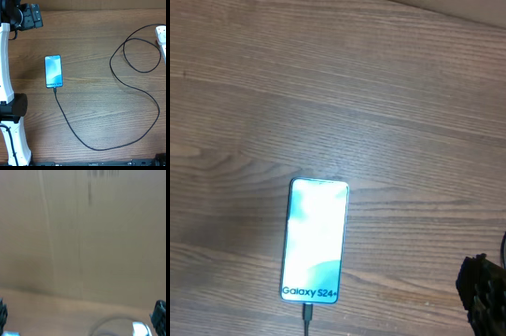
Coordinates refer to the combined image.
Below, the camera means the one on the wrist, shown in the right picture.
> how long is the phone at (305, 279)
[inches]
It's 6.2 in long.
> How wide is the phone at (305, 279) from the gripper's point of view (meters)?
Probably around 0.075 m.
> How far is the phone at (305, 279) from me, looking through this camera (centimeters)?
The camera is 38.8 cm from the phone at (305, 279).
